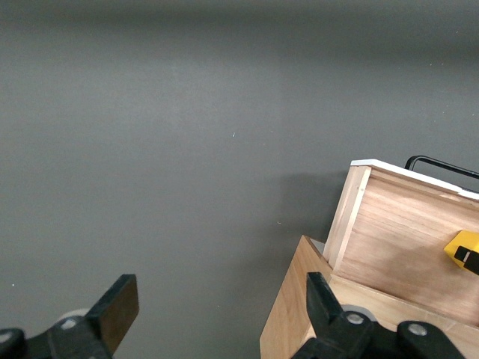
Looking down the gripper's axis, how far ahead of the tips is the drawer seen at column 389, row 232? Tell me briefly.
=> The drawer seen at column 389, row 232: 13.0 inches.
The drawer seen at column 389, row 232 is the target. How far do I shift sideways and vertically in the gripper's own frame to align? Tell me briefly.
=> Go 10.4 inches right and 2.1 inches down.
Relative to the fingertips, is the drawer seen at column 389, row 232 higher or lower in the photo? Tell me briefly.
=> In the photo, the drawer seen at column 389, row 232 appears higher than the fingertips.
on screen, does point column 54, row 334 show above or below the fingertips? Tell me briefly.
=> In the shot, point column 54, row 334 is below the fingertips.
